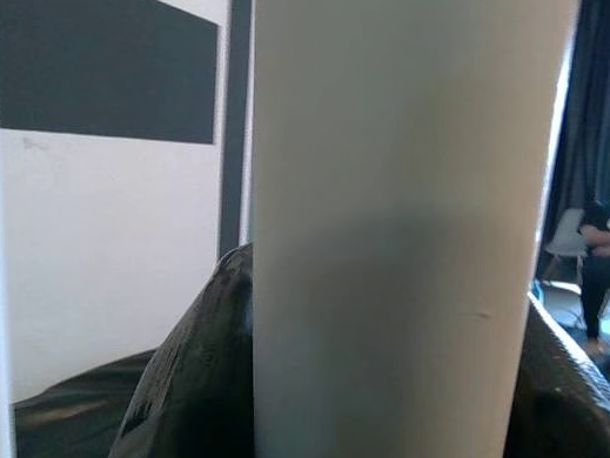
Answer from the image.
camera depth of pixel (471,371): 0.054 metres.
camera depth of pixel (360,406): 0.054 metres.
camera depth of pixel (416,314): 0.053 metres.
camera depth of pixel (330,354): 0.054 metres.
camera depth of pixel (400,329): 0.053 metres.
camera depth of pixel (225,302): 0.068 metres.
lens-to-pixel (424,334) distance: 0.053 metres.
